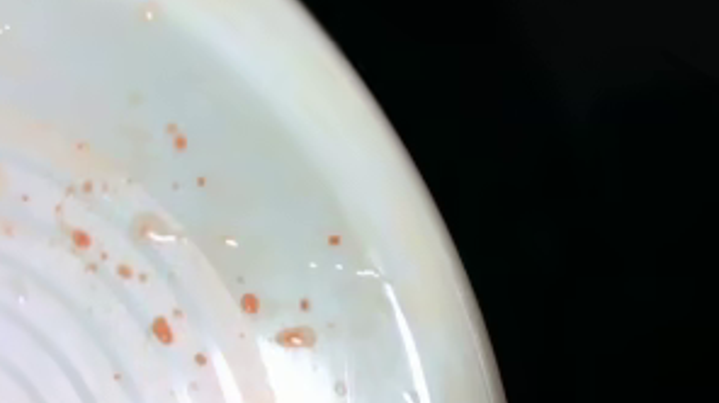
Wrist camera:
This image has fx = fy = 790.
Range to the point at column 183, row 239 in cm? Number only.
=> 11.9
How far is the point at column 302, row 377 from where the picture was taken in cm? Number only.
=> 11.3
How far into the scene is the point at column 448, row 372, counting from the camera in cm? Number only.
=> 10.6
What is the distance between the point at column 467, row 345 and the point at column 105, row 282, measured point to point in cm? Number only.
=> 5.5
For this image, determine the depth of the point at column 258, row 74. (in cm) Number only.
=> 11.4
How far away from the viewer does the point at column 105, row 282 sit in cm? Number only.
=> 12.3
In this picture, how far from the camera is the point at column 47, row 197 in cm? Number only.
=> 12.6
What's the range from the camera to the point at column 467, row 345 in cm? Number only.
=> 10.4
